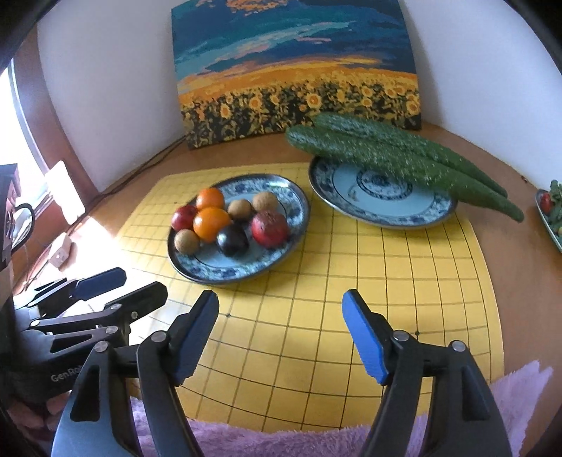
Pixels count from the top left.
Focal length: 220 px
Looking at this photo, would you say the spot at pixel column 308, row 412 is nearer to the camera than the fruit plate at column 281, row 257?
Yes.
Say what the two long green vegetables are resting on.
A blue-and-white plate
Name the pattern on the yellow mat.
A grid of dark lines
Which is the more distant of the spot at pixel column 281, row 417 and the spot at pixel column 192, row 351? Reply in plain English.
Of the pair the spot at pixel column 281, row 417 and the spot at pixel column 192, row 351, the one farther out is the spot at pixel column 281, row 417.
Camera-to-spot at pixel column 319, row 367 range? Reply in plain English.
The photo places the spot at pixel column 319, row 367 at a depth of 0.120 m.
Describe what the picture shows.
A black two-fingered gripper faces a table with a yellow grid-patterned mat, a plate of round fruits, a second plate with two long green vegetables across it, and a colorful painting behind them.
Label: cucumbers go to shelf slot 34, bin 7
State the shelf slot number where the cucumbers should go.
The cucumbers should go in shelf slot 34.
Say the depth of the dark plum at column 233, row 240. Reply in plain English.
The distance between the camera and the dark plum at column 233, row 240 comes out to 0.173 m.
